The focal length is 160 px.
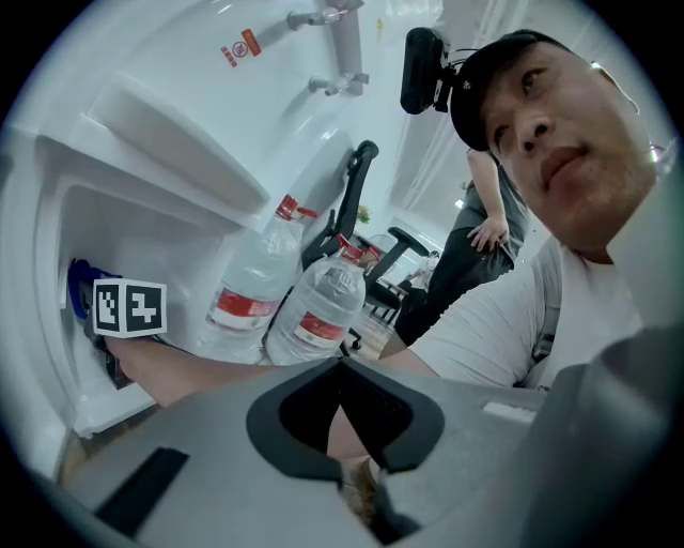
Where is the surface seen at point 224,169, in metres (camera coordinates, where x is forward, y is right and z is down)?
(0.116, -0.108, -0.096)

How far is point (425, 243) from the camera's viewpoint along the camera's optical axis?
3.884m

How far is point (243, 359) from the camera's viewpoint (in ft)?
1.308

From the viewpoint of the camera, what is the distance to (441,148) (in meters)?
1.819

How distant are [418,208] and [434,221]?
547 millimetres

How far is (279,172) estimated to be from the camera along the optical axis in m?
0.219

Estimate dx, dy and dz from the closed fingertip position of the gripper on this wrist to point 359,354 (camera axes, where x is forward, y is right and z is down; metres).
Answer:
(0.892, 0.112, 0.489)

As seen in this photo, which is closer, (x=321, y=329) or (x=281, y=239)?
(x=281, y=239)

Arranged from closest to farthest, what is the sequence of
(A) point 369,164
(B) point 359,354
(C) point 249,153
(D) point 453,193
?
(C) point 249,153, (A) point 369,164, (B) point 359,354, (D) point 453,193

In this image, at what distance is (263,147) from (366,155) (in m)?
0.744

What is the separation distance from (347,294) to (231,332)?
35.0cm

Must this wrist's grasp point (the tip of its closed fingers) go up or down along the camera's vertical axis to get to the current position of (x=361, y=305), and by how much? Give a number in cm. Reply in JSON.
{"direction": "down", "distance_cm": 6.4}

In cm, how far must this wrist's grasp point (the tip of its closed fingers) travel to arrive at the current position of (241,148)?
24.8

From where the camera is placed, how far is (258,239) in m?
0.334

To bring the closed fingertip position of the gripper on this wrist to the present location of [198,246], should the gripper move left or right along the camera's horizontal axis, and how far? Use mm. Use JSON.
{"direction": "left", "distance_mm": 246}

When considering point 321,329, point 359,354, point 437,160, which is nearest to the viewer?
point 321,329

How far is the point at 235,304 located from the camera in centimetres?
34.1

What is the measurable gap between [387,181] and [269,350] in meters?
2.616

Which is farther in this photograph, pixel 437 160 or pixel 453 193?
pixel 453 193

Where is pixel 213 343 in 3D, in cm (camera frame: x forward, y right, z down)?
(33.6, -33.3, 18.2)

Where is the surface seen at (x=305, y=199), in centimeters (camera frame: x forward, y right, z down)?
(78.0, -18.7, -37.9)

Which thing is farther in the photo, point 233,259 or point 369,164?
point 369,164

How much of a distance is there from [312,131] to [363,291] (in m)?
0.480

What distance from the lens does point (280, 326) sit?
1.730 feet

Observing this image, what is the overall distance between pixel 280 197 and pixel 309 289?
1.027ft

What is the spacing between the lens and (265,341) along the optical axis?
538 mm

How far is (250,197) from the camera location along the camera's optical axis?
0.176 m
